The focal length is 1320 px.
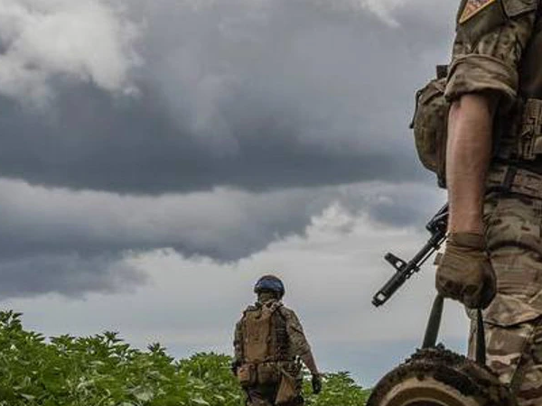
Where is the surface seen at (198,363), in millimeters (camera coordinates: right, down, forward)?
(-1219, 2725, 22485)

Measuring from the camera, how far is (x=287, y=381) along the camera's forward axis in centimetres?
1493

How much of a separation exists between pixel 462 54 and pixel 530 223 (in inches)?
22.0

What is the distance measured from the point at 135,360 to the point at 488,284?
643 inches

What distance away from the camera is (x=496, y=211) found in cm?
397

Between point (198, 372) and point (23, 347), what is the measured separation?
22.4 ft

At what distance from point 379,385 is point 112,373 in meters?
13.9

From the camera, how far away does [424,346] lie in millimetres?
4029

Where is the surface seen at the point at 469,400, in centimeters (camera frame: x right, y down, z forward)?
(56, 55, 365)

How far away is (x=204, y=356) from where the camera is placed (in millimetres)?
23954

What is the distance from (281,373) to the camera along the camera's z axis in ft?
48.9

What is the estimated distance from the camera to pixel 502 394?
3677 millimetres

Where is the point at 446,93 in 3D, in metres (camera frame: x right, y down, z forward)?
(0.54, -0.33, 3.99)

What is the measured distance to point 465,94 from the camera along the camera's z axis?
3920mm

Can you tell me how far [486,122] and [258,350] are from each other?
440 inches

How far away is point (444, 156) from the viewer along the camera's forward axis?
4.23 m

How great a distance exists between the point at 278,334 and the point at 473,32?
1110 centimetres

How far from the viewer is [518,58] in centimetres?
400
